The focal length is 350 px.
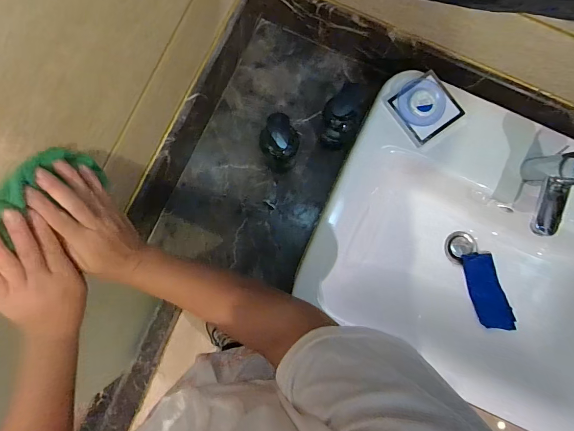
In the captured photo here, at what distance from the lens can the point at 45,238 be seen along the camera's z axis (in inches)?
13.55

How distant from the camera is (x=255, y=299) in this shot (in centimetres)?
39.2

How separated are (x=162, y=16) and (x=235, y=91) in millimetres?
255

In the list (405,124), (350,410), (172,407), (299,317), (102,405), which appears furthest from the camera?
(102,405)

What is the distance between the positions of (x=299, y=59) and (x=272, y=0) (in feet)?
0.36

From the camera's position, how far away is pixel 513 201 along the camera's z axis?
0.58 meters

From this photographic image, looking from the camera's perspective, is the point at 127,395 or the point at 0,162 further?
the point at 127,395

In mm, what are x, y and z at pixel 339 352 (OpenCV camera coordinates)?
(45, 118, 298)

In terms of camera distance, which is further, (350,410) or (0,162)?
(0,162)

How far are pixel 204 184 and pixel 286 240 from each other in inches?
7.20

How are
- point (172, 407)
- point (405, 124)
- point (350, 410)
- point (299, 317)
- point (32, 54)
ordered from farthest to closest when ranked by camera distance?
point (405, 124) → point (299, 317) → point (172, 407) → point (32, 54) → point (350, 410)

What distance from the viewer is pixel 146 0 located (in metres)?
0.37

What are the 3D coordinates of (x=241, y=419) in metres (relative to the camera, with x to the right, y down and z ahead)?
(-0.036, 0.163, 0.277)

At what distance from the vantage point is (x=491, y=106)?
0.59 metres

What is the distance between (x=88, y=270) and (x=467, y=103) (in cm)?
66.7

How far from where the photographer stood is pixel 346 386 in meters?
0.27

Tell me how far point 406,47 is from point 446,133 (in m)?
0.17

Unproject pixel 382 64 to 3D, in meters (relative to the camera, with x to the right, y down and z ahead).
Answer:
(0.177, -0.278, 0.641)

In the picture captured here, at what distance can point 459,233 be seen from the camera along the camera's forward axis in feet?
2.26

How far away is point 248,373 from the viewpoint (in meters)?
0.42

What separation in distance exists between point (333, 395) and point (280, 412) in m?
0.05

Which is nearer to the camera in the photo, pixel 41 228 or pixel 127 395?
pixel 41 228

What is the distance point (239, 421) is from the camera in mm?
274
